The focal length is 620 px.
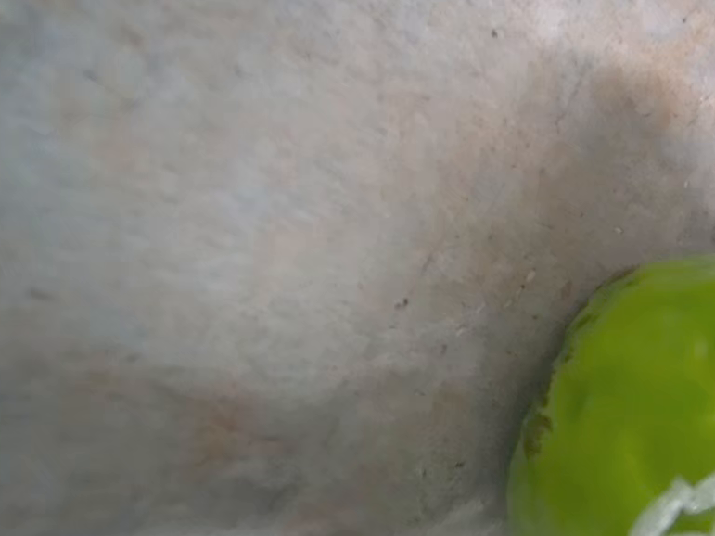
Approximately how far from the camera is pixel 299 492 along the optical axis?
89mm

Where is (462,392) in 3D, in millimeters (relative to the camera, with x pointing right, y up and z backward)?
(17, -19, -102)

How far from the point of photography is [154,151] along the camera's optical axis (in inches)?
2.75

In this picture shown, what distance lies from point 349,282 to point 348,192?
0.43 inches

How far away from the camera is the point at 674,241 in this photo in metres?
0.130

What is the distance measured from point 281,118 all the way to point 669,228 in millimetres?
93

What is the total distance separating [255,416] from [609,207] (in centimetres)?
7.3

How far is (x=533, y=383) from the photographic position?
0.368 ft

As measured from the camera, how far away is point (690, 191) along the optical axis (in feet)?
0.425

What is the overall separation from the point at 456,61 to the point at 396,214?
2.1 cm

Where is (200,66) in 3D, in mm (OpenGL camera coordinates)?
(-14, 19, -70)

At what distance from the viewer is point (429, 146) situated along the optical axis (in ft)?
0.286

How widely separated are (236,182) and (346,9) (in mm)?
23

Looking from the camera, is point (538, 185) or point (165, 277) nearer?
point (165, 277)

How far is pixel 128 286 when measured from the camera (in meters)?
0.071

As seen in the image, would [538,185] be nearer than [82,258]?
No

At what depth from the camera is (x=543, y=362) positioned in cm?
11.3

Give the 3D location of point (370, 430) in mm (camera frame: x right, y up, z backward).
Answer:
(3, -22, -93)

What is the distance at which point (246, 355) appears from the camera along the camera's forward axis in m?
0.080

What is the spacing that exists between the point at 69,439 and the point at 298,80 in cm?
4.2
